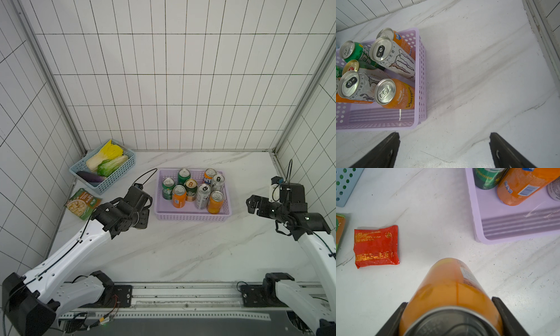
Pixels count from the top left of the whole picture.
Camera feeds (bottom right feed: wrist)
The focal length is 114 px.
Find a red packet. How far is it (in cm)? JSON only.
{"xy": [376, 246], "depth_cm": 24.5}
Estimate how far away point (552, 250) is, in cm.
24.5
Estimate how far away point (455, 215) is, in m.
0.260
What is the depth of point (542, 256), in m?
0.245
